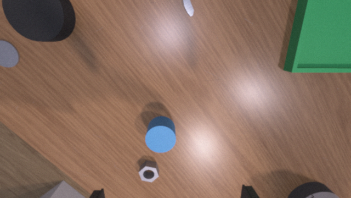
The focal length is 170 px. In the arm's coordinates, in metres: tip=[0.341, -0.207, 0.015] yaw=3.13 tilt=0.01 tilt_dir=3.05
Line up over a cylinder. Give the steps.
Cylinder: at (161, 134)
Going straight down, the gripper lands at: (171, 137)
Error right in the image ≈ -0.010 m
Error up in the image ≈ 0.003 m
Image right, in the arm's axes = (cos(yaw), sin(yaw)) = (cos(3.13), sin(3.13)) = (-1.000, 0.012)
Image up, in the arm's axes = (-sin(yaw), cos(yaw)) = (-0.012, -1.000)
Move = error right × image right + error up × image up = -0.010 × (-1.000, 0.012) + 0.003 × (-0.012, -1.000) = (0.010, -0.003) m
Goal = tip + move = (0.341, -0.207) + (0.010, -0.003) = (0.351, -0.210) m
Distance to move = √(0.010² + (-0.003)²) = 0.010 m
Already lined up (within 0.02 m)? 0.010 < 0.02, so yes
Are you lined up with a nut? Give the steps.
Nut: at (147, 174)
Going straight down, the gripper lands at: (171, 137)
Error right in the image ≈ -0.028 m
Error up in the image ≈ -0.057 m
Image right, in the arm's axes = (cos(yaw), sin(yaw)) = (cos(3.13), sin(3.13)) = (-1.000, 0.012)
Image up, in the arm's axes = (-sin(yaw), cos(yaw)) = (-0.012, -1.000)
Move = error right × image right + error up × image up = -0.028 × (-1.000, 0.012) + (-0.057) × (-0.012, -1.000) = (0.029, 0.057) m
Goal = tip + move = (0.341, -0.207) + (0.029, 0.057) = (0.370, -0.150) m
Distance to move = √(0.029² + 0.057²) = 0.064 m
Lined up (within 0.02 m)? 0.064 ≥ 0.02, so no
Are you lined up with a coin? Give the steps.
Coin: at (8, 54)
Going straight down, the gripper lands at: (171, 137)
Error right in the image ≈ -0.140 m
Error up in the image ≈ 0.073 m
Image right, in the arm's axes = (cos(yaw), sin(yaw)) = (cos(3.13), sin(3.13)) = (-1.000, 0.012)
Image up, in the arm's axes = (-sin(yaw), cos(yaw)) = (-0.012, -1.000)
Move = error right × image right + error up × image up = -0.140 × (-1.000, 0.012) + 0.073 × (-0.012, -1.000) = (0.139, -0.075) m
Goal = tip + move = (0.341, -0.207) + (0.139, -0.075) = (0.480, -0.282) m
Distance to move = √(0.139² + (-0.075)²) = 0.158 m
Lined up (within 0.02 m)? 0.158 ≥ 0.02, so no
